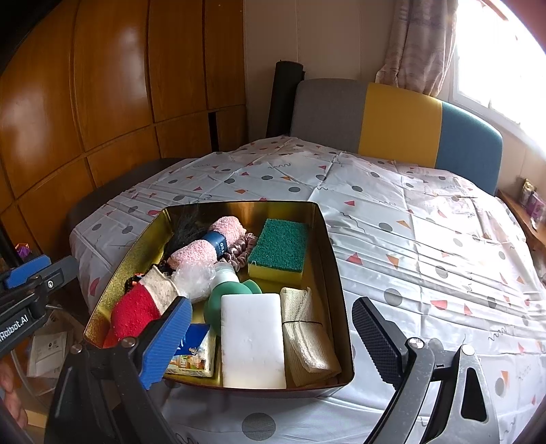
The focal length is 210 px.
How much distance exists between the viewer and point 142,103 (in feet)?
2.282

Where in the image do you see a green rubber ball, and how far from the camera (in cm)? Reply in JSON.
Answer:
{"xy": [213, 310], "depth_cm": 20.8}

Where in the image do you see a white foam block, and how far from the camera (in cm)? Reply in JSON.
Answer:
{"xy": [252, 338], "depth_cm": 17.0}

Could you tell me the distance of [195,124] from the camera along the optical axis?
1.032 meters

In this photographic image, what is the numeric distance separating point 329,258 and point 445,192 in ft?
1.883

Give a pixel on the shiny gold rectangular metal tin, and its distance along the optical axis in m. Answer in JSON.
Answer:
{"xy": [336, 273], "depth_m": 0.217}

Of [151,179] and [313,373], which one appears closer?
[313,373]

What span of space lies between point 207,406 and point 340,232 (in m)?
0.323

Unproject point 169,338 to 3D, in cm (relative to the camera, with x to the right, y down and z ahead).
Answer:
(-4.7, 4.6, 8.0)

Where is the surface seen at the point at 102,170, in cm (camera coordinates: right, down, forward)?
(-73.7, -29.8, 66.0)

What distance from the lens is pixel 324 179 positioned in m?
0.535

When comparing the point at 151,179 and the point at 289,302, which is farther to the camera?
the point at 151,179

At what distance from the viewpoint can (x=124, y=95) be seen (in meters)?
0.591

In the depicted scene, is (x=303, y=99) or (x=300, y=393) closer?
(x=300, y=393)

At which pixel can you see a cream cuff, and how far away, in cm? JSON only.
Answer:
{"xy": [161, 288], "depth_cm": 20.3}

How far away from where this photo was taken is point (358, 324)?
10.1cm

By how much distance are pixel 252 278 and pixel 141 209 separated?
1.204 feet

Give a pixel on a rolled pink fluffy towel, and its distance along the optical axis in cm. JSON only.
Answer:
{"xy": [204, 246], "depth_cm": 25.8}

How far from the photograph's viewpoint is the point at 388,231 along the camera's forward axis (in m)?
0.360

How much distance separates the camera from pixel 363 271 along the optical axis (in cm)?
28.4

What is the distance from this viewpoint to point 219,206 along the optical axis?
345mm

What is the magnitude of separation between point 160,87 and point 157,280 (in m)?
1.039

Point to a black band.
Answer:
(303, 322)
